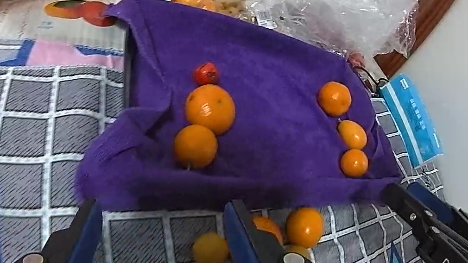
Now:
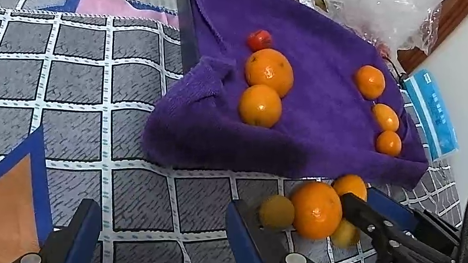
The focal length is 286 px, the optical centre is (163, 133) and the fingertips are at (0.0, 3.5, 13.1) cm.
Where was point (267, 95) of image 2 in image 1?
[200, 135]
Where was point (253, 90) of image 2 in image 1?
[187, 131]
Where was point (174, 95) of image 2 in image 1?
[94, 151]
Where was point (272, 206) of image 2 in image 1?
[204, 244]
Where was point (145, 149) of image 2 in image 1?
[77, 198]
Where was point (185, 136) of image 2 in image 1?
[108, 186]
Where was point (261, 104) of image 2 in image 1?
[194, 145]
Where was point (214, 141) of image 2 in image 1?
[137, 189]
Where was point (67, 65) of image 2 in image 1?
[16, 121]
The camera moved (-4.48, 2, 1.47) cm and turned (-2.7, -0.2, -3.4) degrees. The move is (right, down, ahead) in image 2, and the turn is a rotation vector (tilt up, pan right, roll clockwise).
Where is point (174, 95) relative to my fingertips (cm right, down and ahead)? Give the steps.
Same point in image 1: (94, 151)
Lens distortion: small
With the camera's turn undone = (94, 151) rotated by (2.7, 0.2, 3.4) degrees = (95, 133)
Disparity in x = 95 - 174 = -79 px
Pixels from centre = 95 - 163 = -68 px
Depth = (focal length × move right - pixels from centre × move ahead) / disparity = (286 × (-4.48) - (-68) × 1.47) / (-79) = (-1281.28 - (-99.96)) / (-79) = -1181.32 / (-79) = 15.0 cm
Right of the camera = (x - centre x) × depth / focal length = (174 - 163) × 15.0 / 286 = 0.6 cm
Down from the camera = (y - centre y) × depth / focal length = (95 - 133) × 15.0 / 286 = -2.0 cm
Offset = (right, down, depth) - fingertips = (0.6, -2.0, 15.0) - (0.0, 3.5, 13.1) = (0.6, -5.5, 1.9) cm
Is that point where the fingertips would close? no
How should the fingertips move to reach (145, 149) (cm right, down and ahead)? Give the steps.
Same point in image 1: (77, 198)
Lens distortion: small
With the camera's turn undone = (77, 198) rotated by (2.7, 0.2, 3.4) degrees = (76, 179)
Disparity in x = 76 - 145 = -69 px
Pixels from centre = 76 - 163 = -87 px
Depth = (focal length × move right - pixels from centre × move ahead) / disparity = (286 × (-4.48) - (-87) × 1.47) / (-69) = (-1281.28 - (-127.89)) / (-69) = -1153.39 / (-69) = 16.7 cm
Right of the camera = (x - centre x) × depth / focal length = (145 - 163) × 16.7 / 286 = -1.1 cm
Down from the camera = (y - centre y) × depth / focal length = (149 - 133) × 16.7 / 286 = 0.9 cm
Offset = (right, down, depth) - fingertips = (-1.1, 0.9, 16.7) - (0.0, 3.5, 13.1) = (-1.1, -2.6, 3.6) cm
Is that point where the fingertips would close? no
